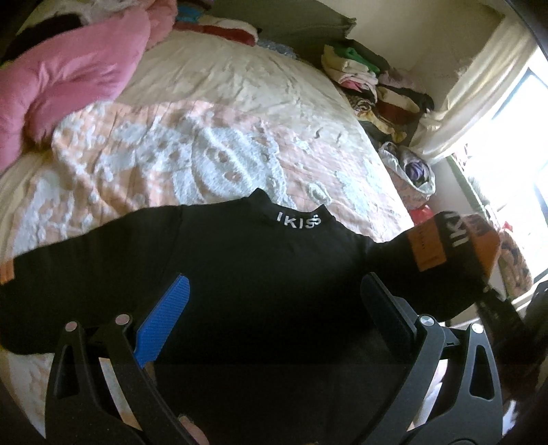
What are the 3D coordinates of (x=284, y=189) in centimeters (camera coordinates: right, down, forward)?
(2.1, -5.4, 39.9)

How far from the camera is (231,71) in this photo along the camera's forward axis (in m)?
0.652

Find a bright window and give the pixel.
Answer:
(513, 137)

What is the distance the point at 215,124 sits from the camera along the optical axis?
16.57 inches

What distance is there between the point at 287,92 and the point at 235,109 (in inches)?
13.95

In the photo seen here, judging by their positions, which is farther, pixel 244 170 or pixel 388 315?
pixel 244 170

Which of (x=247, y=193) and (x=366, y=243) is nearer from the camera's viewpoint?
(x=247, y=193)

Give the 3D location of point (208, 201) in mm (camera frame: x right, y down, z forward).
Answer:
(-99, -25, 310)

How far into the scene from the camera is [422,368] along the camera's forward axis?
4.0cm

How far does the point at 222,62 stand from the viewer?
68.7 cm

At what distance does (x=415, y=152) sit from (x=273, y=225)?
5.494 feet

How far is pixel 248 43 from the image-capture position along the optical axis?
104.3 centimetres

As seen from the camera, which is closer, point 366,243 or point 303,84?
point 366,243

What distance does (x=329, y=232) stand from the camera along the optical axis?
375mm

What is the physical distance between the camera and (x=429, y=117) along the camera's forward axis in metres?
1.328

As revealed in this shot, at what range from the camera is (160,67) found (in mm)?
496

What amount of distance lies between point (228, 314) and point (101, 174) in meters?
0.277

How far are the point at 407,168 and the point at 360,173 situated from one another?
3.395 ft
